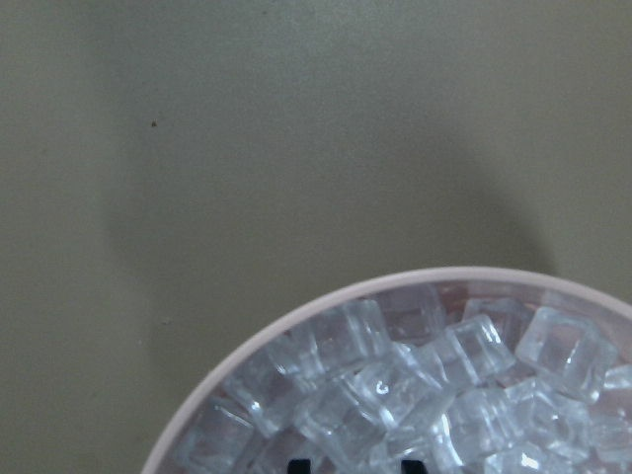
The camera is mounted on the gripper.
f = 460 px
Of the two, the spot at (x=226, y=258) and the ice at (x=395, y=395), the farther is the spot at (x=226, y=258).
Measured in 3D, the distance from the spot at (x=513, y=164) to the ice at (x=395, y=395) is 5.0 in.
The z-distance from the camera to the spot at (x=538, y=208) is 8.7 in.
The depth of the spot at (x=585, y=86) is 8.6 in.
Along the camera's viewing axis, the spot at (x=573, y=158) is 8.7 in out.
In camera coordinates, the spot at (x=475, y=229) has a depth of 8.8 in.
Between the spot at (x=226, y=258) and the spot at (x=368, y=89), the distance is 4.2 in.
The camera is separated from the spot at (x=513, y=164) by 8.7 in.
